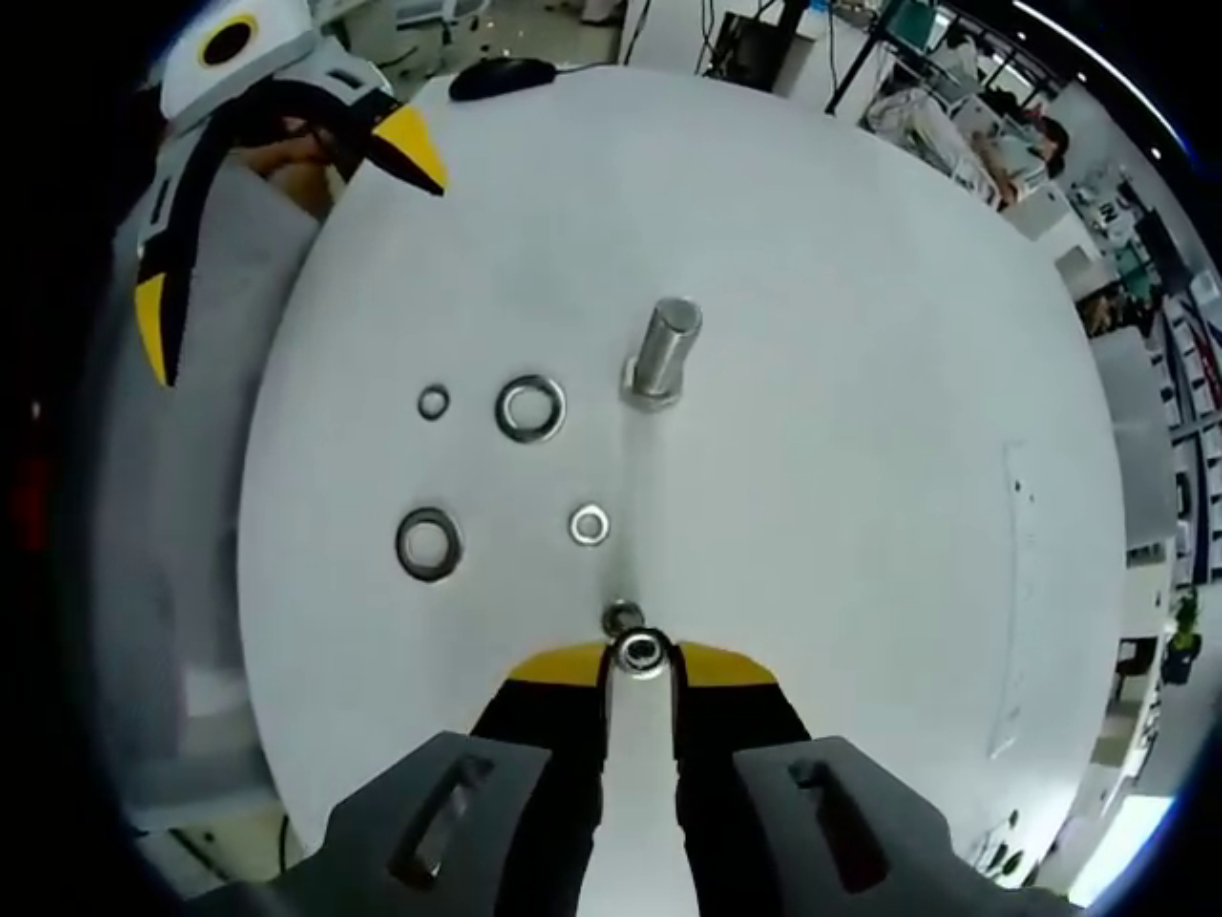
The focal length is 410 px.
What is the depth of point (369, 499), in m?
0.18
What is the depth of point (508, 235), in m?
0.22
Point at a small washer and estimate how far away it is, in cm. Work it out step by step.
Position in the image: (527, 383)
Edges: (495, 408), (564, 408)
Span in the image = 564 - 495 = 69 px
Actual span ≈ 3.4 cm
Distance from the camera = focal length * actual span / span in the image = 410 * 3.4 / 69 = 20.2 cm
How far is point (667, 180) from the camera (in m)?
0.24
